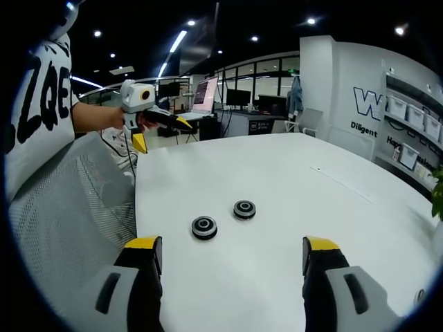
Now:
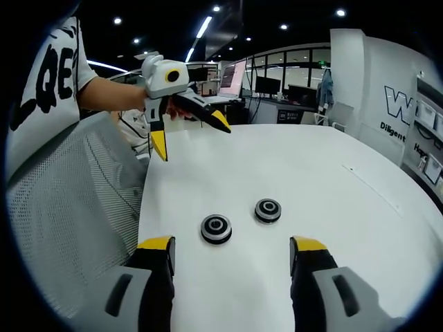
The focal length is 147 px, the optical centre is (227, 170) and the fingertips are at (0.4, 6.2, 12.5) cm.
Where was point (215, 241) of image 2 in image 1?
[205, 236]
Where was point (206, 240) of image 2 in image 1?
[197, 236]
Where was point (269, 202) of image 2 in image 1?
[245, 202]
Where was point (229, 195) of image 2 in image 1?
[210, 200]
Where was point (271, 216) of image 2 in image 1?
[247, 213]
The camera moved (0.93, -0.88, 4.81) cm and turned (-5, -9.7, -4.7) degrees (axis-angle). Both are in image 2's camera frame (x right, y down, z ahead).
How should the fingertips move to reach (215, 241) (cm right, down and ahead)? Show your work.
Match in image 1: (205, 236)
Lens distortion: small
Without the rotation = (205, 236) rotated by (5, 9.7, 4.7) degrees = (226, 219)
Disparity in y = 219 - 241 = -22 px
Pixels from centre = 219 - 170 = 49 px
Depth = (focal length × move down - pixels from centre × move ahead) / disparity = (147 × (-0.88) - 49 × 4.81) / (-22) = (-129.36 - 235.69) / (-22) = -365.05 / (-22) = 16.6 cm
Right of the camera ≈ -1.5 cm
Down from the camera ≈ 8.8 cm
Offset = (right, down, depth) - fingertips = (-1.5, 8.8, 16.6) - (0.4, 6.2, 12.5) = (-1.9, 2.6, 4.1) cm
If I closed now, would that point be between the fingertips? no
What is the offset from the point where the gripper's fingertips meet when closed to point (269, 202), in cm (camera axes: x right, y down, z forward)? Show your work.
Match in image 1: (245, 202)
Lens distortion: small
Without the rotation = (245, 202) rotated by (5, 9.7, 4.7) degrees = (268, 192)
Disparity in y = 192 - 202 = -10 px
Pixels from centre = 192 - 170 = 22 px
Depth = (focal length × move down - pixels from centre × move ahead) / disparity = (147 × (-0.88) - 22 × 4.81) / (-10) = (-129.36 - 105.82) / (-10) = -235.18 / (-10) = 23.5 cm
Right of the camera ≈ 7.0 cm
Down from the camera ≈ 5.4 cm
Offset = (right, down, depth) - fingertips = (7.0, 5.4, 23.5) - (0.4, 6.2, 12.5) = (6.6, -0.8, 11.0) cm
If I closed now, would that point be between the fingertips? no
